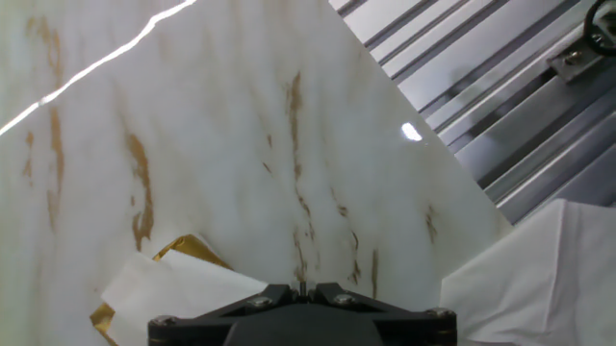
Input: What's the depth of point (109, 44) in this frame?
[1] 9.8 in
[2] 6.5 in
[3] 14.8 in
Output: 3
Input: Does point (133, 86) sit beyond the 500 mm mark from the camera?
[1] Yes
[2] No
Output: 2
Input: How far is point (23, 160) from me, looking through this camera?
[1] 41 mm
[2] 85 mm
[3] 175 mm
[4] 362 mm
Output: 4
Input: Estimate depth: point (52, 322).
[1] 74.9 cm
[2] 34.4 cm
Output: 2
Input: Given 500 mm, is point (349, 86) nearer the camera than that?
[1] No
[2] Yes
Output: 2
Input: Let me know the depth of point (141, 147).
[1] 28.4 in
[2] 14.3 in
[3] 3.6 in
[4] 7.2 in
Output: 2
